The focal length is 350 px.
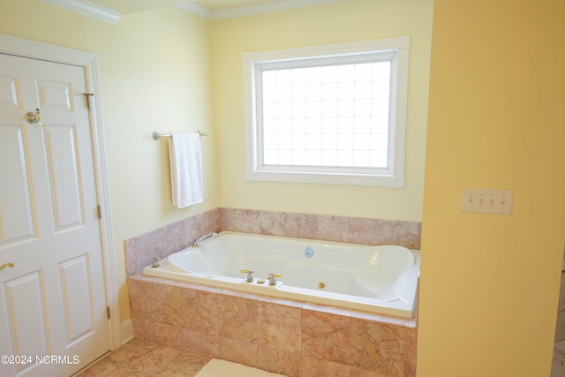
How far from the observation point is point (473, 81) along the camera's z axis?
1.56m

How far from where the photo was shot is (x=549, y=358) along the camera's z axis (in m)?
1.61

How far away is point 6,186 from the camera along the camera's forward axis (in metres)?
1.86

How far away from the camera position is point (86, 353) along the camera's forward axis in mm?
2332

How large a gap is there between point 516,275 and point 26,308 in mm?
2542

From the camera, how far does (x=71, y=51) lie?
2127 mm

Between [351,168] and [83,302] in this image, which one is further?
[351,168]

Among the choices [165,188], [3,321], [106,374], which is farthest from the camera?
[165,188]

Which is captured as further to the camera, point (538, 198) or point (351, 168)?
point (351, 168)

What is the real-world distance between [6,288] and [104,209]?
0.70 meters

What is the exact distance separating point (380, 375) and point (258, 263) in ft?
5.22

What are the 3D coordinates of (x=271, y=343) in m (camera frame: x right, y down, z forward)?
(-0.07, 0.98, 2.23)

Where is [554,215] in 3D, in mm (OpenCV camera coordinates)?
(1174, 118, 1524)

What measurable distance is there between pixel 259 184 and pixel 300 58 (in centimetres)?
124

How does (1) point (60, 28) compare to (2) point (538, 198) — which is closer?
(2) point (538, 198)

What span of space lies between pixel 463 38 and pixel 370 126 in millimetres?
1641

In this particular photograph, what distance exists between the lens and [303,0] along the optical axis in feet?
10.0

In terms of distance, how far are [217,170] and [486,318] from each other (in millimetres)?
2699

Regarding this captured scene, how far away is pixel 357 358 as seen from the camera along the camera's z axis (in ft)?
6.66

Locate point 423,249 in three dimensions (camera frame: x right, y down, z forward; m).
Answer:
(0.70, 0.30, 1.75)

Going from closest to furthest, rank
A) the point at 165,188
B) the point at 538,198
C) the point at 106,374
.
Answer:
the point at 538,198
the point at 106,374
the point at 165,188

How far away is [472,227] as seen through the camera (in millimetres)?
1649

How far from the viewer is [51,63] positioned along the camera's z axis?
2037mm
